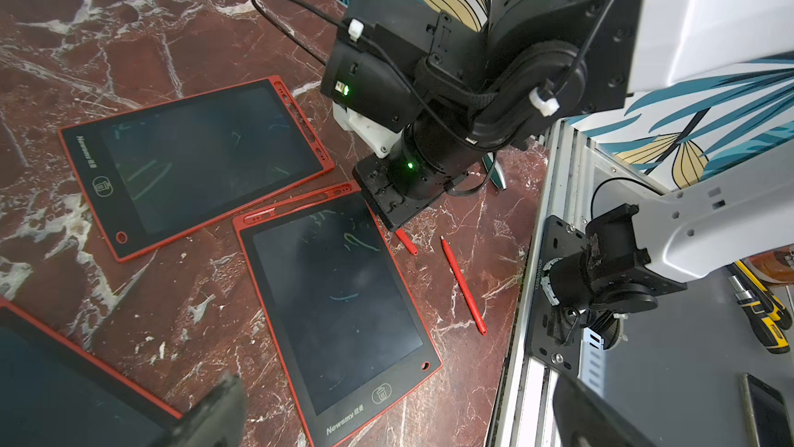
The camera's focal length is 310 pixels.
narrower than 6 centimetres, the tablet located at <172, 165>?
No
